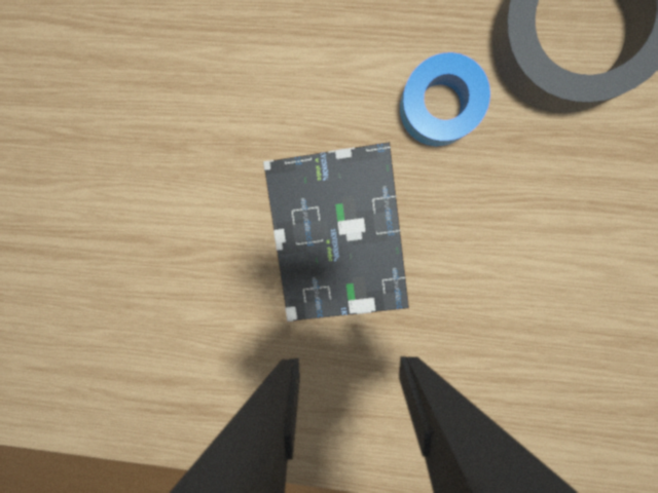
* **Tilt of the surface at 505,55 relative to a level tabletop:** 90 deg
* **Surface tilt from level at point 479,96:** 0 deg
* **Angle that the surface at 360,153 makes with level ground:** 1 deg
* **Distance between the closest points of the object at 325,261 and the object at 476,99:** 0.019 m
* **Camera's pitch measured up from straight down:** 7 deg
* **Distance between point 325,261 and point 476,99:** 0.160 m
